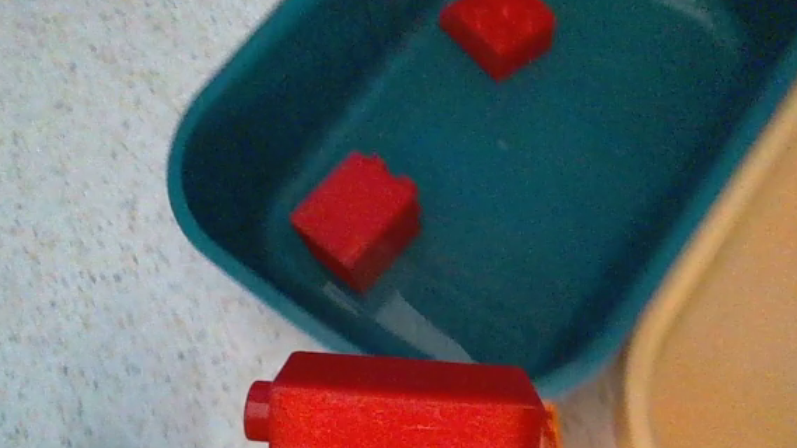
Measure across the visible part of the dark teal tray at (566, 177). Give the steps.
Real size ≈ 17.6 cm
Edges: (170, 176), (729, 176)
Size in pixels = 729 - 170 = 559 px
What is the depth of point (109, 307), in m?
0.249
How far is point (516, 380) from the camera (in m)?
0.085
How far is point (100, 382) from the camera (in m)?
0.237
